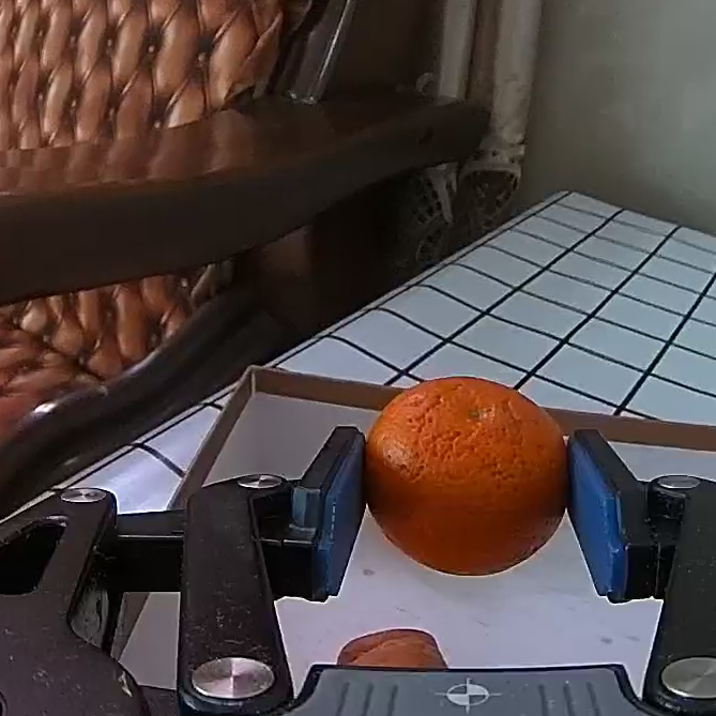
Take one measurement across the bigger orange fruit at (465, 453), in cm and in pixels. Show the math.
Actual span ≈ 3.5 cm
Opposite edges: (465, 378), (465, 574)
Span in pixels = 574 - 378 = 196 px
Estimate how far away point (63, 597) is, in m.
0.068
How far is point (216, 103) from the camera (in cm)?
52.2
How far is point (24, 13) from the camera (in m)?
0.636
